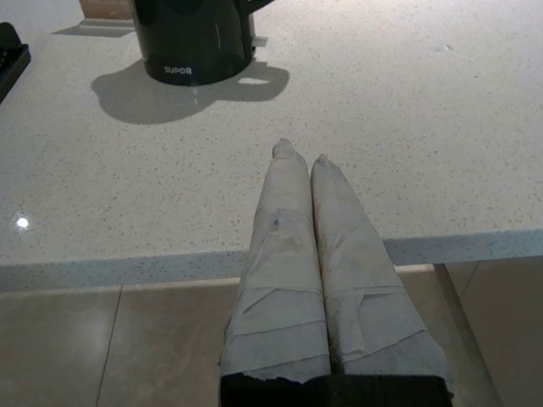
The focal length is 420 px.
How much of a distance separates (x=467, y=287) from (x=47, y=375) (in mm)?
1179

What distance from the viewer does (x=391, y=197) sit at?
0.35m

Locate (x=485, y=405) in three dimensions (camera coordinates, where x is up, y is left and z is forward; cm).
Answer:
(-49.4, -52.5, 101.5)

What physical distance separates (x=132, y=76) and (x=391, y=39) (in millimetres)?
337

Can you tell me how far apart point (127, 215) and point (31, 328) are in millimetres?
1141

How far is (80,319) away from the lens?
126.9 centimetres

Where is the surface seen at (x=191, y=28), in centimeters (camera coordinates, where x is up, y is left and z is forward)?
(18.7, 8.5, 44.7)

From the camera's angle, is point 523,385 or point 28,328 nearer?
point 523,385

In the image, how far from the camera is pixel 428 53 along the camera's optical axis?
0.52 metres

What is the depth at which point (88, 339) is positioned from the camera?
48.18 inches

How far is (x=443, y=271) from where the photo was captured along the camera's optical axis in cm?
130.6

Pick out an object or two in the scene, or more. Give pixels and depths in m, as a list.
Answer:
- black kettle [193,22]: 0.444 m

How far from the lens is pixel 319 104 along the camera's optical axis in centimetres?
45.0

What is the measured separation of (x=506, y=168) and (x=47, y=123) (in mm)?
463

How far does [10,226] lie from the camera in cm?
34.8

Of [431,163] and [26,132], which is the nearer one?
[431,163]

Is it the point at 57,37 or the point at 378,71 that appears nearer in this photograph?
the point at 378,71

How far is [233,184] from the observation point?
0.37 m
